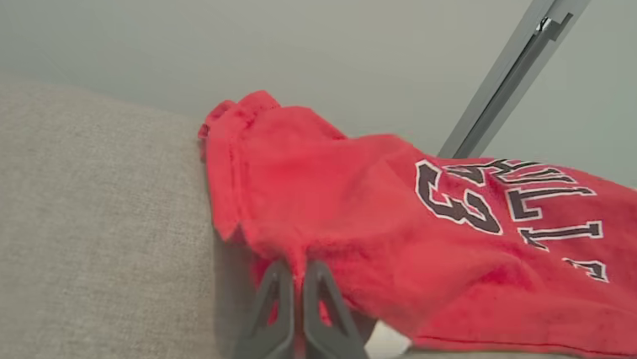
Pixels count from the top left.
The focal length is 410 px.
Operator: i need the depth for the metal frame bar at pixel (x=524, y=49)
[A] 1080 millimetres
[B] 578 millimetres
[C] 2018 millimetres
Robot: [B] 578 millimetres
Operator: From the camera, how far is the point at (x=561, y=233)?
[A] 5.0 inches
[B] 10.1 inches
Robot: [B] 10.1 inches
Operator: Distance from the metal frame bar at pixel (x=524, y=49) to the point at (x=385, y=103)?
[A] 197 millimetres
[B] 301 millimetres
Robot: [A] 197 millimetres
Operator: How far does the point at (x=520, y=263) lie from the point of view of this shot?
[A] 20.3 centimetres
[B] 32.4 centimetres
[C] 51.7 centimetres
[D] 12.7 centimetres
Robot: [A] 20.3 centimetres
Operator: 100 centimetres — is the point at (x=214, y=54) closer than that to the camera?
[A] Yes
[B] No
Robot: [A] Yes
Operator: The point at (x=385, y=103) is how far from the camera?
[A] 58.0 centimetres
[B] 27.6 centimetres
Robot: [A] 58.0 centimetres
